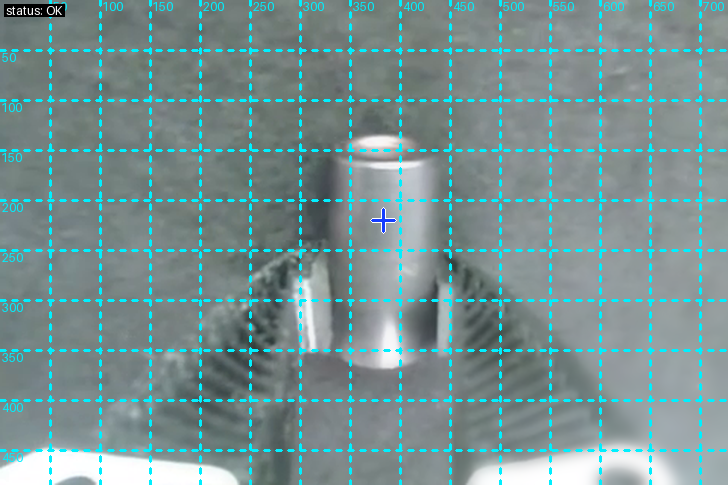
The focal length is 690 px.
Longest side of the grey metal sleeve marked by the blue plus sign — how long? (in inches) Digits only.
1.7
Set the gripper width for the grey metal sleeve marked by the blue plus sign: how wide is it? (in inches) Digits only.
0.8
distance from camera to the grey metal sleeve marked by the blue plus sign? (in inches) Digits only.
4.6
